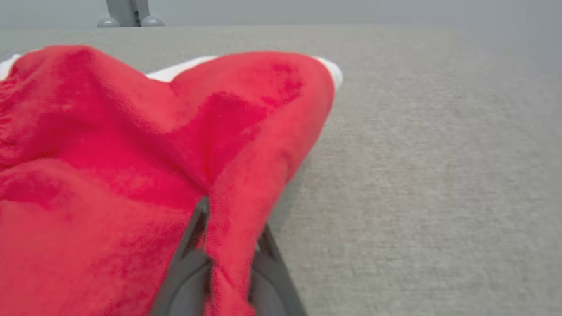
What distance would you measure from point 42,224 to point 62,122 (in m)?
0.045

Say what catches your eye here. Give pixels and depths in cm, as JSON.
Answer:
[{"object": "garment", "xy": [62, 218], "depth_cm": 12.1}]

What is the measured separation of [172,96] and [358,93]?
10.9 cm

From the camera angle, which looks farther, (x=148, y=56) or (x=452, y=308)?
(x=148, y=56)

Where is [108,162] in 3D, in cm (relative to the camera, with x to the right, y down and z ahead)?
(-7.5, 0.2, 14.0)

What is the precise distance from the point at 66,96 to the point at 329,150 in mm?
121

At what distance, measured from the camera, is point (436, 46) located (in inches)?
10.52

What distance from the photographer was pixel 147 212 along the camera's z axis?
0.129 meters

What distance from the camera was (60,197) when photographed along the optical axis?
126mm

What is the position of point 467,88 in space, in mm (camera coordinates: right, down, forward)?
(111, -41, 226)

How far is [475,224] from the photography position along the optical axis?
149 millimetres

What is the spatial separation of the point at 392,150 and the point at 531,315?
84 millimetres

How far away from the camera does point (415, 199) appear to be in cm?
15.4

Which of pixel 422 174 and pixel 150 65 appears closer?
pixel 422 174

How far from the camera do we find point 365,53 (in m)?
0.248

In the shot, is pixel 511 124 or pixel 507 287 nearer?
pixel 507 287

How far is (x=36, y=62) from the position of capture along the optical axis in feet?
0.457

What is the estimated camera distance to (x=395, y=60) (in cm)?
24.3
